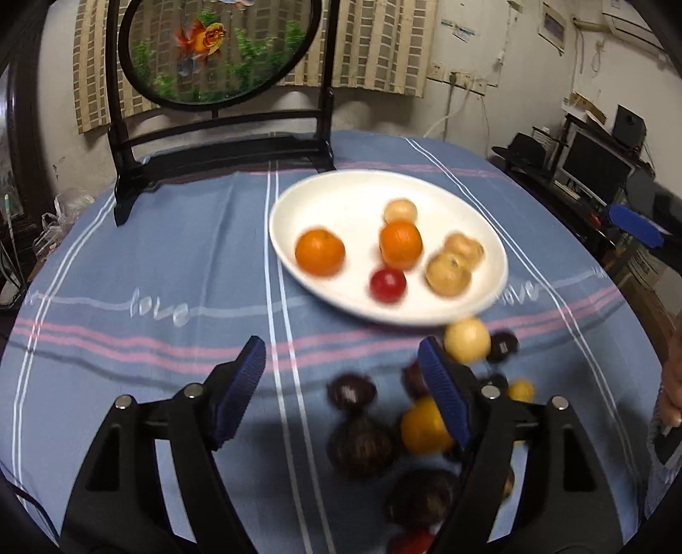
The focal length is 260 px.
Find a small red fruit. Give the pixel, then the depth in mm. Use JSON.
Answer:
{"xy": [387, 284], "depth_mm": 206}

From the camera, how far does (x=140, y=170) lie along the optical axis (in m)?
0.313

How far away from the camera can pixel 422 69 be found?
71.4 centimetres

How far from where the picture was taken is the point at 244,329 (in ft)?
0.636

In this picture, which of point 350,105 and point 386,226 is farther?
point 350,105

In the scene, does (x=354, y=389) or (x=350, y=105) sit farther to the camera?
(x=350, y=105)

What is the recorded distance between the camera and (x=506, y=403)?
63mm

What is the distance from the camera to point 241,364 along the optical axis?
8.8 cm

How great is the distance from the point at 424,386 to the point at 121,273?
0.309 m

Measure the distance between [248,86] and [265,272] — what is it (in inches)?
11.05

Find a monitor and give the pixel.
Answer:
(597, 166)

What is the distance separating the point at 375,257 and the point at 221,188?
9.91 inches

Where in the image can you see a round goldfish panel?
[213, 47]

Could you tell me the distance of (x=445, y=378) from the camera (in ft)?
0.279

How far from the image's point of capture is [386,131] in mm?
1000

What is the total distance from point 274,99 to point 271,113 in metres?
0.665

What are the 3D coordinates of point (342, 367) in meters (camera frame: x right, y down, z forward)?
(0.001, 0.070, 0.180)

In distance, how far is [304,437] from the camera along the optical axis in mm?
142

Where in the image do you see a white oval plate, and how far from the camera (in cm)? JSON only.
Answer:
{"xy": [341, 196], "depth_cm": 32.8}

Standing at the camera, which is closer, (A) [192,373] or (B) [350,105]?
(A) [192,373]

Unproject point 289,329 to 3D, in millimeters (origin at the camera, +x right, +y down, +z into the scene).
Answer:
(-40, 46, 198)
